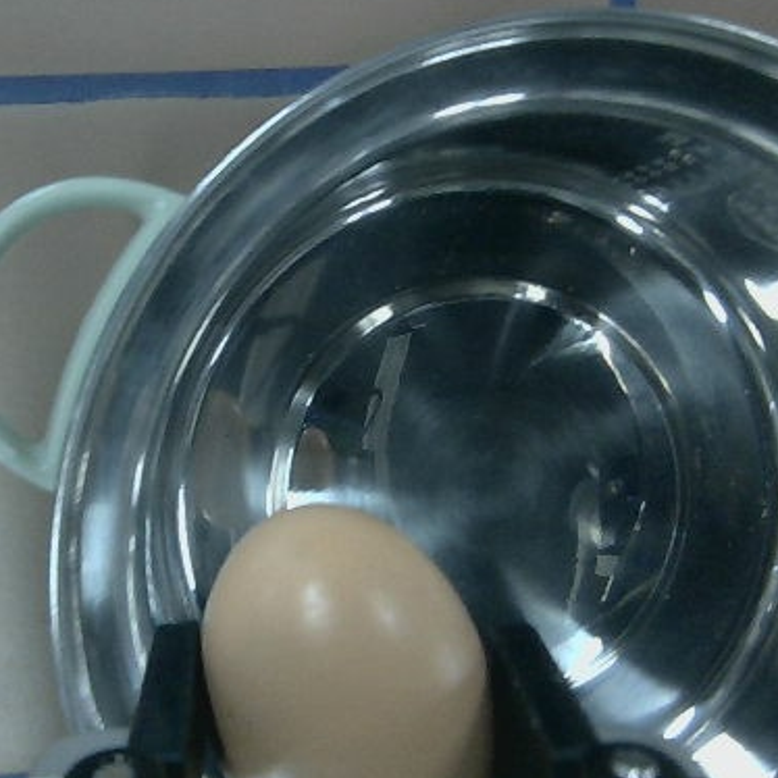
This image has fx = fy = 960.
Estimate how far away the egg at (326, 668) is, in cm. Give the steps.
Physical size: about 4.1 cm
Endpoints: (204, 668), (485, 668)
Size in the image = 485 - 204 = 281 px
Depth = focal length * physical size / size in the image = 960 * 4.1 / 281 = 14.0 cm
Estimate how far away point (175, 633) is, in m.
0.153
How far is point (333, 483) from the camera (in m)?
0.299
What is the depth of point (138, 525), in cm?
21.6
